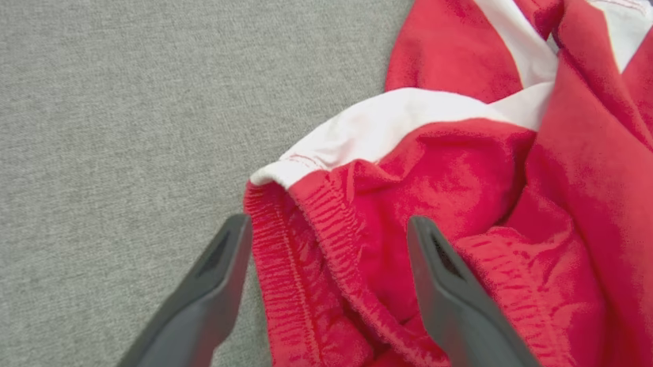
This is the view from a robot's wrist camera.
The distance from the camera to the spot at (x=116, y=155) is 15.8 centimeters.
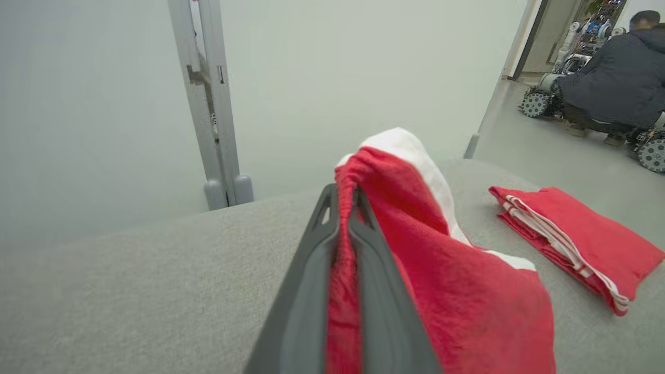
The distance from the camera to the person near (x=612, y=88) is 146.5 centimeters.
